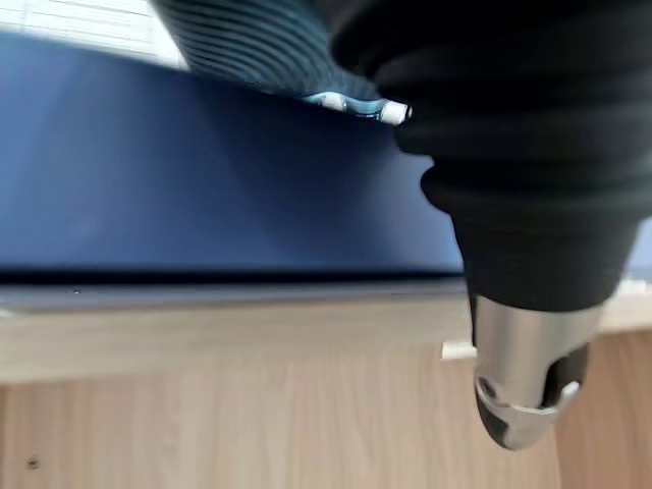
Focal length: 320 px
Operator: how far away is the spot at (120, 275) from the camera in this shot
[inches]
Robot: 3in
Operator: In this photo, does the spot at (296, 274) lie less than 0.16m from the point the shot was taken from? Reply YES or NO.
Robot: YES
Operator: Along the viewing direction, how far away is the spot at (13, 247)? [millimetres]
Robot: 60mm
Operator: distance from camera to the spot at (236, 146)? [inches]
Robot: 3in
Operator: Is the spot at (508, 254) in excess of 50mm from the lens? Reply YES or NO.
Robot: YES
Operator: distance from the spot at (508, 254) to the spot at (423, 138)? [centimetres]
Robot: 3cm
